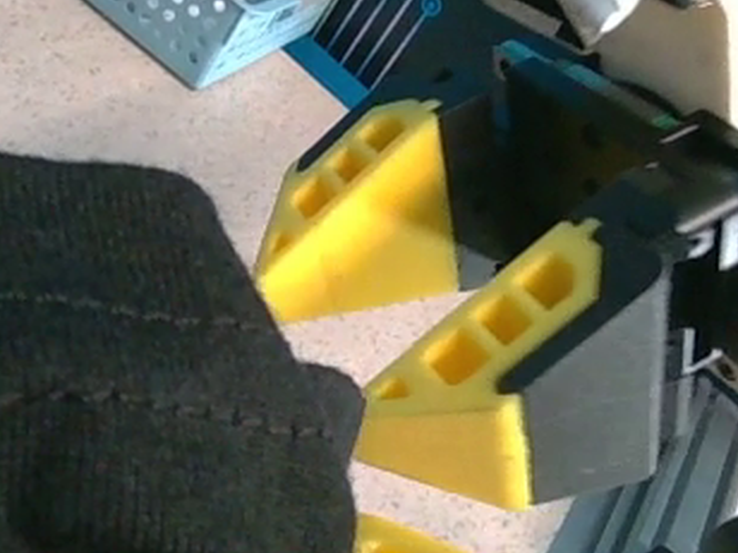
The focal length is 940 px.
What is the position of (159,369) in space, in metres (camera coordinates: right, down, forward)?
(-0.014, 0.006, 0.062)

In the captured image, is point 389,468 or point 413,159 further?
point 413,159

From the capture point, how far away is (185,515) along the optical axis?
0.06 meters

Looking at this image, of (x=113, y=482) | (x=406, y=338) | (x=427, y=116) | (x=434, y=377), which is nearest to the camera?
(x=113, y=482)

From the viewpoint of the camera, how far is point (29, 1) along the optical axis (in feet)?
2.07

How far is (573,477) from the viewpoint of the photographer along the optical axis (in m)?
0.19

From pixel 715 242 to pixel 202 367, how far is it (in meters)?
0.15

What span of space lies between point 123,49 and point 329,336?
264 mm

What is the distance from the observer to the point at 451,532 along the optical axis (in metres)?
0.52

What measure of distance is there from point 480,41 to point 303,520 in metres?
0.73

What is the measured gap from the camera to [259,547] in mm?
64

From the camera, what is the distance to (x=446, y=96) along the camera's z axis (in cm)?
23.0

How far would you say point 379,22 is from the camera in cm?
79.4

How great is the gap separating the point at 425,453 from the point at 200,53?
51.3 cm

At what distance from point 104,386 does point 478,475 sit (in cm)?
13.5

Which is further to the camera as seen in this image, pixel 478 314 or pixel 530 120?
pixel 530 120

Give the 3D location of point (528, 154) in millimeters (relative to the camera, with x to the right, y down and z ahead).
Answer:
(40, -31, 236)

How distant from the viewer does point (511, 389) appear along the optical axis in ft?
0.57

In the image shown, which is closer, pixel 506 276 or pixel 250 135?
pixel 506 276

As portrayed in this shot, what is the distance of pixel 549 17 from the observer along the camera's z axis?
0.622ft

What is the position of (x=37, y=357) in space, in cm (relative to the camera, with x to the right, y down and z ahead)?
(-2.1, 0.5, 5.8)

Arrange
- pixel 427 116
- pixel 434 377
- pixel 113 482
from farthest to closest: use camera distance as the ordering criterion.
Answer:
pixel 427 116 → pixel 434 377 → pixel 113 482
